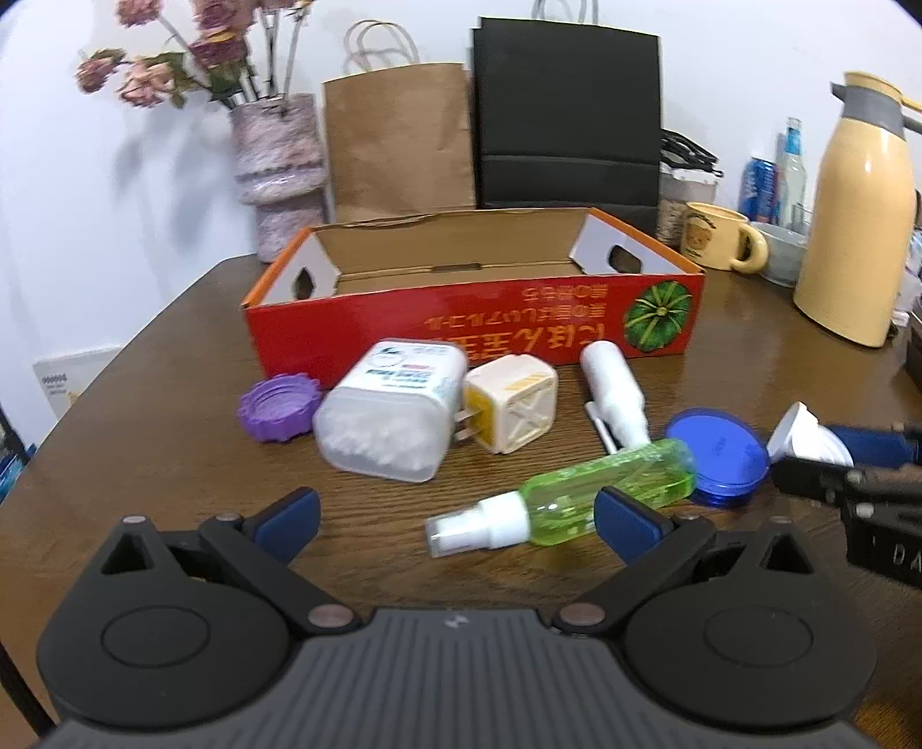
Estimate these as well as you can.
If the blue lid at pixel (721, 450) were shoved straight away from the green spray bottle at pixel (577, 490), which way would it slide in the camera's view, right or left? right
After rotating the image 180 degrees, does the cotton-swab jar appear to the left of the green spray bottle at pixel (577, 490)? no
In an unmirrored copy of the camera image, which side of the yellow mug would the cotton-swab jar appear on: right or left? left
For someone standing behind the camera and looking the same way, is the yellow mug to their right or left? right
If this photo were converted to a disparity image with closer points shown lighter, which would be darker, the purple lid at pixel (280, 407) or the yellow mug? the yellow mug
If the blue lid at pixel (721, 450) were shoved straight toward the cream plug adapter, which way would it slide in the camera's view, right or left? left
